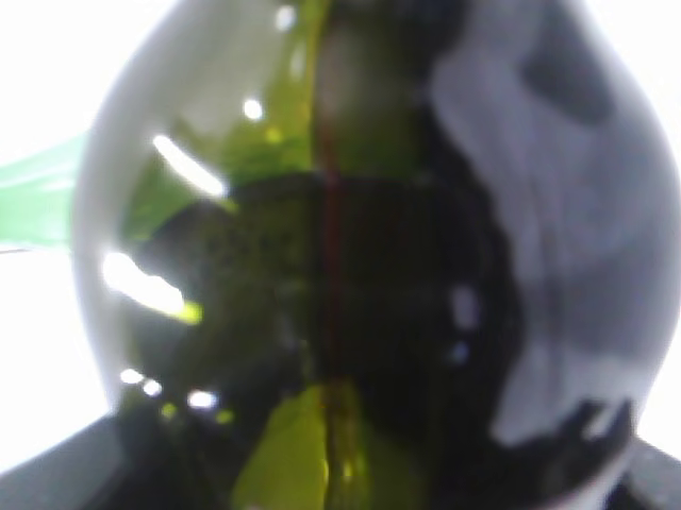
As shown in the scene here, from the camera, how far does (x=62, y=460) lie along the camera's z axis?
72 millimetres

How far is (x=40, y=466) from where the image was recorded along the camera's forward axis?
2.77 inches

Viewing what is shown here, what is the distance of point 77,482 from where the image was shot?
6.6cm

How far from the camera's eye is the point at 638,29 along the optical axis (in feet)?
0.535

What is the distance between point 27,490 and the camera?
6.4cm

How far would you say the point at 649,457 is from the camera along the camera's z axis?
7.2cm
